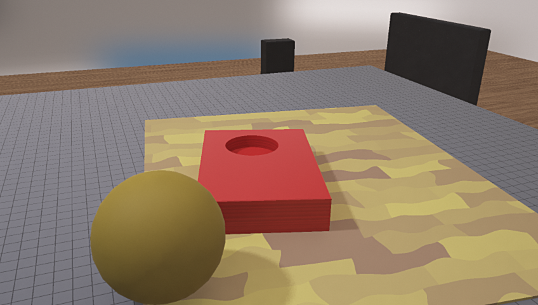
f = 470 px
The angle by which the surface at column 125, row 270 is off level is 88°.
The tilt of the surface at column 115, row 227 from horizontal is 51°.
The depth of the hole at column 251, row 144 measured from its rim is 0.4 in.
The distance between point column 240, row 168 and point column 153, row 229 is 5.3 in.
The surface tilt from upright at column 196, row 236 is 27°.
